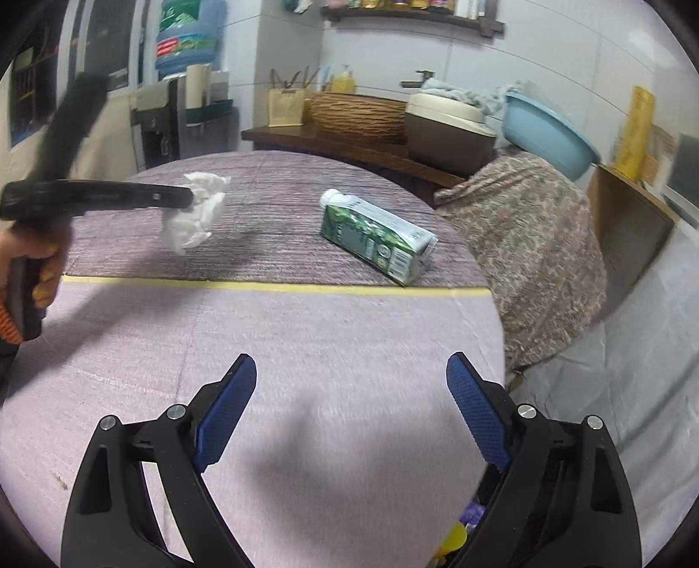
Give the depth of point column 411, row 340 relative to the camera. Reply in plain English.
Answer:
About 22 cm from the camera.
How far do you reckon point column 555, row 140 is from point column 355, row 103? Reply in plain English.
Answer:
The distance is about 55 cm.
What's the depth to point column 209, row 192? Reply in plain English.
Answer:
Estimated at 21 cm.
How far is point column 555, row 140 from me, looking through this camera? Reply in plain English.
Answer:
The depth is 46 cm.
